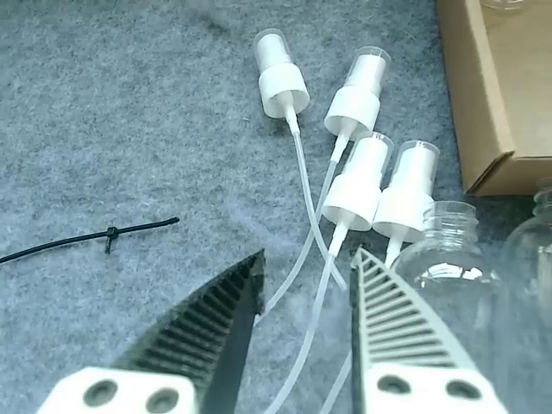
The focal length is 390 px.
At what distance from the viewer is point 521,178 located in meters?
0.151

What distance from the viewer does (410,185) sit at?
16.1 cm

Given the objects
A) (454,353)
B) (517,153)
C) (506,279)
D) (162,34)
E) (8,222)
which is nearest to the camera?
(454,353)

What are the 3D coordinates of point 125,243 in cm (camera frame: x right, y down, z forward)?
(-7.3, 1.8, 19.1)

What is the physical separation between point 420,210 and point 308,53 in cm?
10.9

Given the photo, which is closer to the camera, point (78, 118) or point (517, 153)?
point (517, 153)

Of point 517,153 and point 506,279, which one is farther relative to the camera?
point 506,279

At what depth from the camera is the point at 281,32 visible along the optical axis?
0.218m

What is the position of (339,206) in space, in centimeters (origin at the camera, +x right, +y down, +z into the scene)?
(2.6, 0.0, 16.1)

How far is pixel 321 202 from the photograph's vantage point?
7.21 inches

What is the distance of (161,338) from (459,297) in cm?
12.3

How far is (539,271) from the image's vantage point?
160mm

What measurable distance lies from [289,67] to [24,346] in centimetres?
18.0

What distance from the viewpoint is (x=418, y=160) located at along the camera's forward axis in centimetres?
16.6

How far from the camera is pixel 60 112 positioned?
223 millimetres

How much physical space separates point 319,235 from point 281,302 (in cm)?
3.5

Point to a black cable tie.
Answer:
(110, 233)

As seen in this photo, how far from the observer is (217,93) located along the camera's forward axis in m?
0.211
